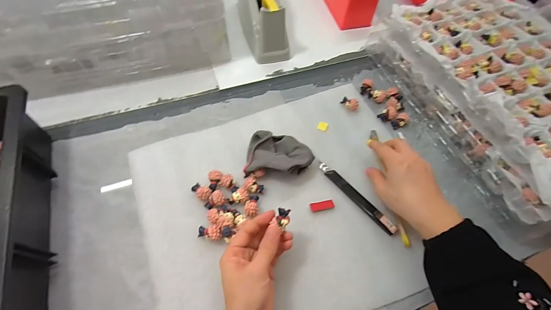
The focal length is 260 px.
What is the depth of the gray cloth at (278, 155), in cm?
39.4
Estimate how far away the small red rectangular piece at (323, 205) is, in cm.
37.2
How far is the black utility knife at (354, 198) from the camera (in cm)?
37.7
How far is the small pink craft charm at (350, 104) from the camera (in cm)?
46.1
